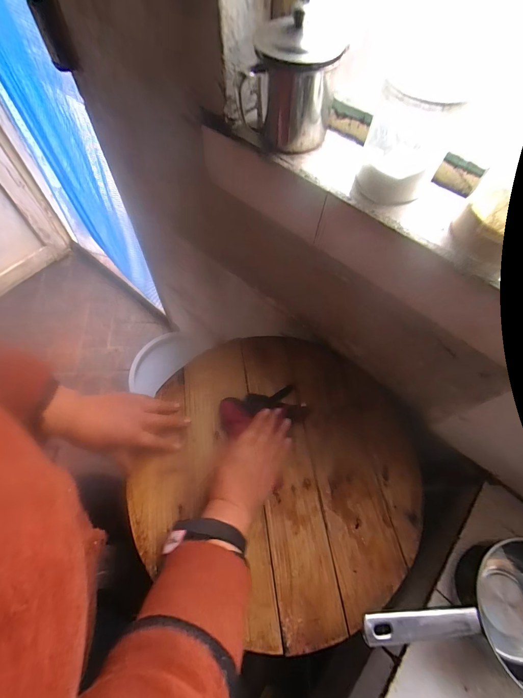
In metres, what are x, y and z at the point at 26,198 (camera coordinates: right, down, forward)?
(-0.948, -0.607, 1.233)

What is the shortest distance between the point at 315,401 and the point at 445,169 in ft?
1.206

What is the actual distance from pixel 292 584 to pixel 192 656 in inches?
8.29

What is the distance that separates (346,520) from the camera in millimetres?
453

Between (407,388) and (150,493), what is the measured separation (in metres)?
0.453

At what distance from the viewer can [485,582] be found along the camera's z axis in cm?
43.0

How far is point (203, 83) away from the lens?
371 millimetres

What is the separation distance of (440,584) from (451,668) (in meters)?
0.088

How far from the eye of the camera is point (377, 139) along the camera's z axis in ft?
1.088

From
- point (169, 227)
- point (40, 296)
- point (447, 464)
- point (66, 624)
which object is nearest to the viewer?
point (66, 624)

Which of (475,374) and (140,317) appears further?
(140,317)

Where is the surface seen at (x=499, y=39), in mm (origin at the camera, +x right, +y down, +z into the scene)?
(472, -613, 607)

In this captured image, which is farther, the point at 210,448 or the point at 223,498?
the point at 210,448

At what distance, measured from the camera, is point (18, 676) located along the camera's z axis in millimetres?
152

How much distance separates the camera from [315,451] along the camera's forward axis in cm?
49.4

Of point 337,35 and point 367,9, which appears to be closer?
point 337,35

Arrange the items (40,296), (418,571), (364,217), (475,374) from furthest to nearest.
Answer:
(40,296), (418,571), (475,374), (364,217)

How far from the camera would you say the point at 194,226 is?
0.615 meters

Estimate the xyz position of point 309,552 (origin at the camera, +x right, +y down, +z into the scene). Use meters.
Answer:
(0.068, 0.288, 0.432)

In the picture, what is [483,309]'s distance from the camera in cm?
31.7

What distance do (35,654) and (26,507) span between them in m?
0.076

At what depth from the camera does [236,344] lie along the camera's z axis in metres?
0.568

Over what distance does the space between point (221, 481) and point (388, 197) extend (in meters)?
0.408
